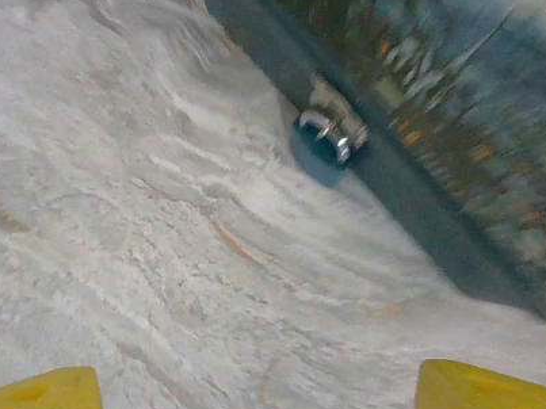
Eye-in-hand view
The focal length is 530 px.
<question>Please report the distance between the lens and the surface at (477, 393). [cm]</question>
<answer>7.9</answer>
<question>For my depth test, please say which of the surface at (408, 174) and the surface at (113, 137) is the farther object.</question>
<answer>surface at (113, 137)</answer>
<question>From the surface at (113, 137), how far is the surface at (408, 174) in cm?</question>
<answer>12.4</answer>
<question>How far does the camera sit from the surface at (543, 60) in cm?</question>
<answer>13.4</answer>
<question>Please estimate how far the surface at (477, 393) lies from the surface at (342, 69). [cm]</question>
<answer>8.5</answer>
